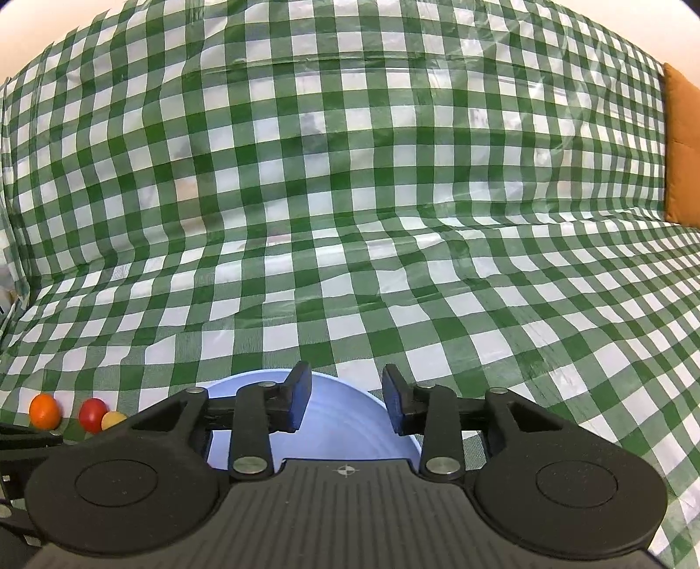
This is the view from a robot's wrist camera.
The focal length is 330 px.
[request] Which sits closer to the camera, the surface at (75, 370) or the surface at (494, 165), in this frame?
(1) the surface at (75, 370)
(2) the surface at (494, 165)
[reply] (1) the surface at (75, 370)
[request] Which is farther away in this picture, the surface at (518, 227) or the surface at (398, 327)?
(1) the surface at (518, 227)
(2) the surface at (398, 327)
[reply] (1) the surface at (518, 227)
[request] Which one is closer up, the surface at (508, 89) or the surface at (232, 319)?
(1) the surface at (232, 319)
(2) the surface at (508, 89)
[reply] (1) the surface at (232, 319)
